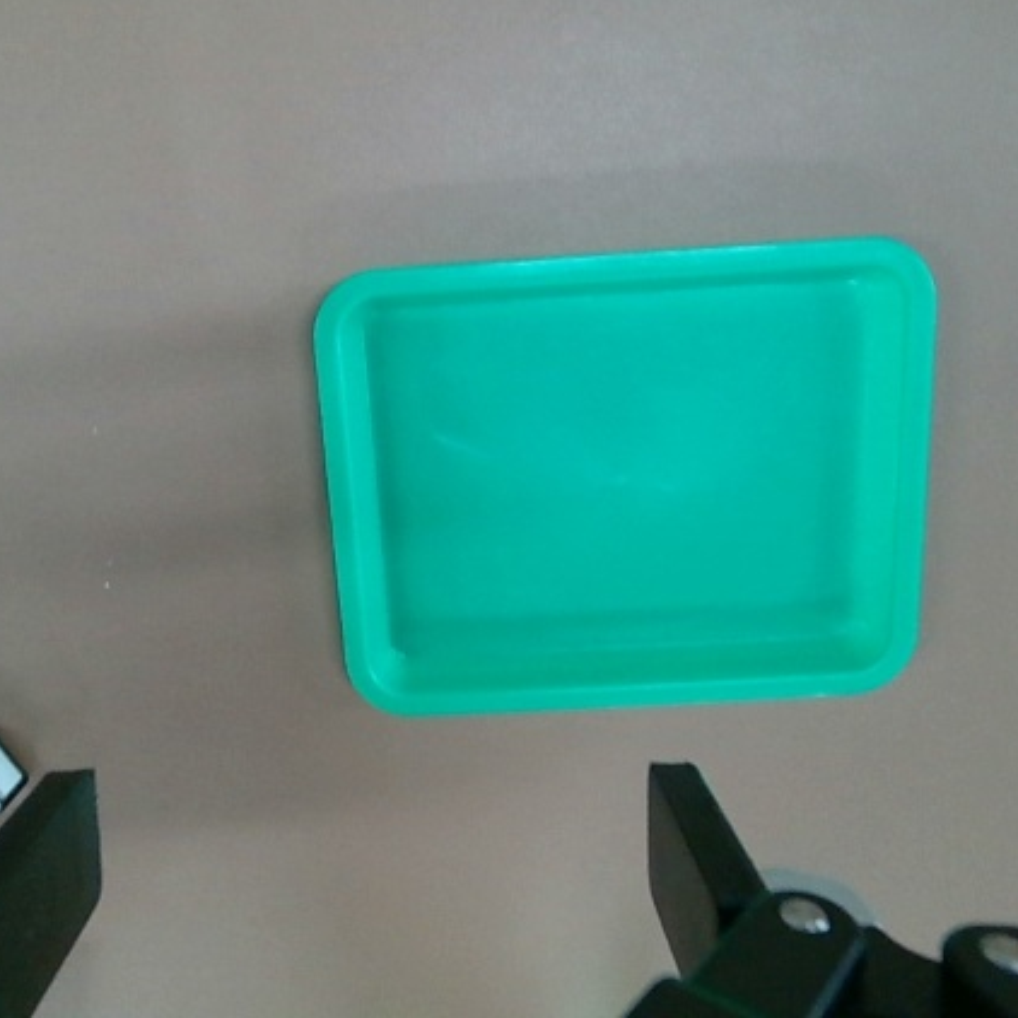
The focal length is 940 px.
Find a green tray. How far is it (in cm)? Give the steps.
Pixel: (630, 476)
Edge pixels: (330, 499), (925, 461)
Size in pixels = sqrt((925 - 330)^2 + (499 - 461)^2) = 596 px
Actual size ≈ 33.0 cm
Depth = focal length * actual size / size in pixels = 940 * 33.0 / 596 = 52.0 cm
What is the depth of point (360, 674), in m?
0.556
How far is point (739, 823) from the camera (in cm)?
59.5
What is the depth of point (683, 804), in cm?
13.2
